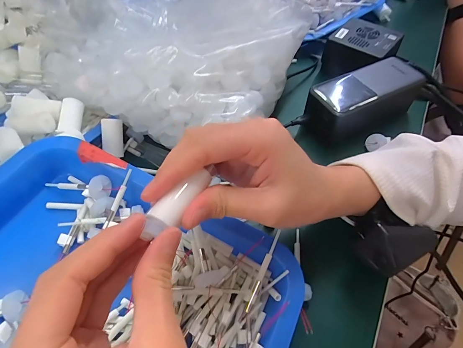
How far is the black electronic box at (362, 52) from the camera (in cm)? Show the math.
Opposite edges: (321, 65), (403, 35)
Actual span ≈ 12.1 cm
Apparent span = √((403 - 321)² + (65 - 35)²) = 87 px
Focal length ≈ 290 px
Distance from the camera = focal length × actual span / apparent span = 290 × 12.1 / 87 = 40.3 cm
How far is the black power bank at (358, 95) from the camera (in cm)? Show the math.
Opposite edges: (290, 124), (413, 68)
Actual span ≈ 15.5 cm
Apparent span = √((413 - 290)² + (124 - 68)²) = 135 px
Distance from the camera = focal length × actual span / apparent span = 290 × 15.5 / 135 = 33.3 cm
